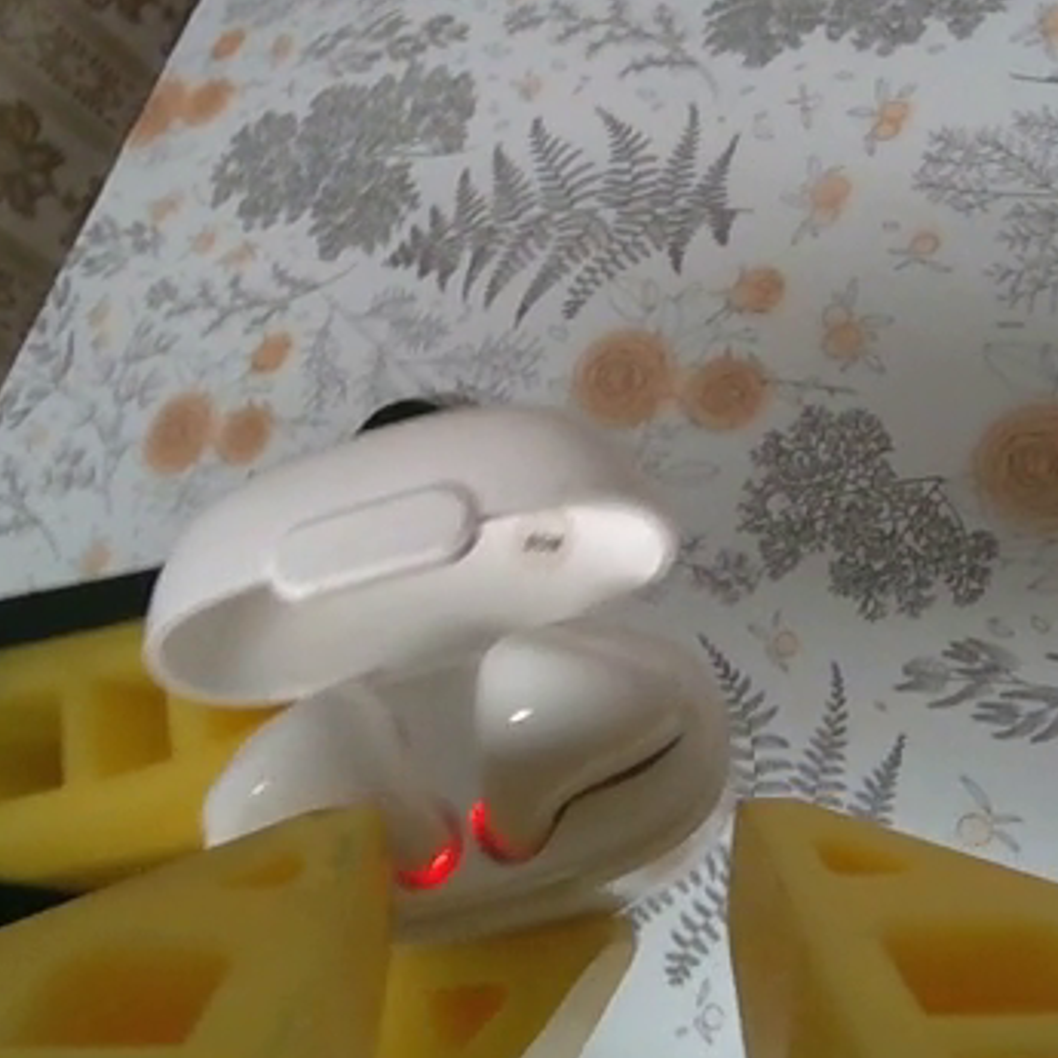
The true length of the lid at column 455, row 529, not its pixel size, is 1.7 inches.
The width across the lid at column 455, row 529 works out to 0.8 inches.
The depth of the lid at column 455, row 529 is 3.6 inches.
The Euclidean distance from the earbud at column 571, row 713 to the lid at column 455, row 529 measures 0.7 inches.
